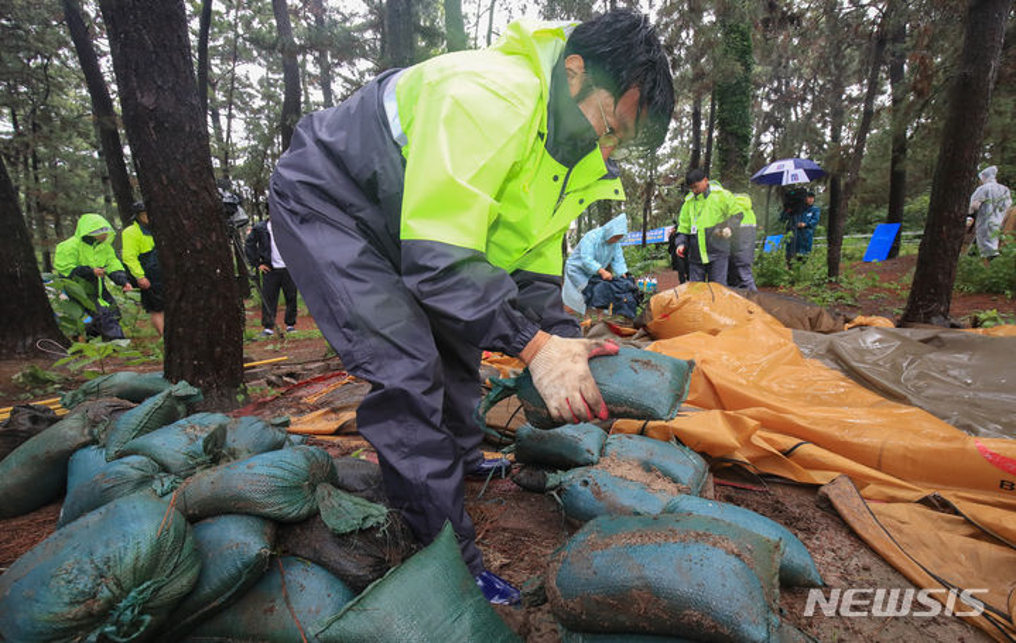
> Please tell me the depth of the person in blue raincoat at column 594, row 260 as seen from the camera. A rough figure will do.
389 centimetres.
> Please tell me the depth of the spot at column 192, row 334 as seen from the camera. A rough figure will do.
201 centimetres.
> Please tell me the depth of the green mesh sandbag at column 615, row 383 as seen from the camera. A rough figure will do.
135 centimetres.
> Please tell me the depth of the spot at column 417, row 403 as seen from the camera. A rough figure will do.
122 centimetres.
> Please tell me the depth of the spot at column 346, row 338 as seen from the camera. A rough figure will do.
123 centimetres.
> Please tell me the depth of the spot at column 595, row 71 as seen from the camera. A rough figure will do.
123 centimetres.
